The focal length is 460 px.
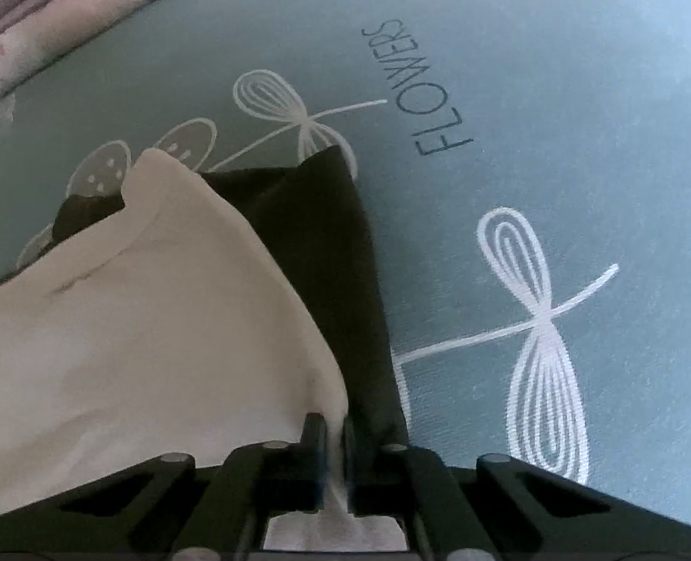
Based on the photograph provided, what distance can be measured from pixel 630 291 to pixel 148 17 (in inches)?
21.47

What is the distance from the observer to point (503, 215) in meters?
0.194

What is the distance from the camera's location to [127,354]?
178mm

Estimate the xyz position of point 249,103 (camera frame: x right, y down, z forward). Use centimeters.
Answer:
(-6.1, -11.6, 28.2)

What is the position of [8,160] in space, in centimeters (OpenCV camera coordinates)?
(-34.7, -13.3, 37.8)

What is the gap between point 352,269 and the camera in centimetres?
18.8

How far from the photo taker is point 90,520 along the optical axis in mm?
58

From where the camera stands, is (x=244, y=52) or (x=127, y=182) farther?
(x=244, y=52)

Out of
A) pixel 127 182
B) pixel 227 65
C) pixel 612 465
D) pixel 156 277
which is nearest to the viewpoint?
pixel 612 465

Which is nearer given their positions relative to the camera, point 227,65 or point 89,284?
point 89,284

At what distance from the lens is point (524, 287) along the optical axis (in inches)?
6.90

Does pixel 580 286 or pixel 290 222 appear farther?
pixel 290 222

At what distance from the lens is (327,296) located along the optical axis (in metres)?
0.180

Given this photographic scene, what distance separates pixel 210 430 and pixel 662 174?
23.1 centimetres

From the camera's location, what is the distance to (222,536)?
59 mm

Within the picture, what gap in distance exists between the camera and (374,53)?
0.905 feet

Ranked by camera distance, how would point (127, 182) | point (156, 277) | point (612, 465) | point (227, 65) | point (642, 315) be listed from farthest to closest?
point (227, 65) → point (127, 182) → point (156, 277) → point (642, 315) → point (612, 465)

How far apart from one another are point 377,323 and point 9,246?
30.5cm

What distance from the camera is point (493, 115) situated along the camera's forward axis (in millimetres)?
224

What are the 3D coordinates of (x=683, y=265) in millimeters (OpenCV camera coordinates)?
(145, -10, 161)

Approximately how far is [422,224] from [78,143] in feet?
1.010

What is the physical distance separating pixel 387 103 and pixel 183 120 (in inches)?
5.66

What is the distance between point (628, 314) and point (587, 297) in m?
0.019
